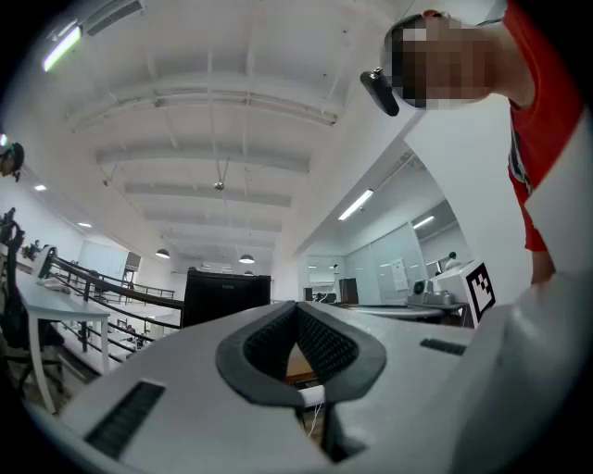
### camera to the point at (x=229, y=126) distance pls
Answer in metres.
1.98

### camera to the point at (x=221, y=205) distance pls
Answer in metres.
4.07

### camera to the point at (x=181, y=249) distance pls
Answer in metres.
5.98

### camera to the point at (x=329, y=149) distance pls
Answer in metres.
2.02

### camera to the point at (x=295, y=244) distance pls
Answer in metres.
3.46

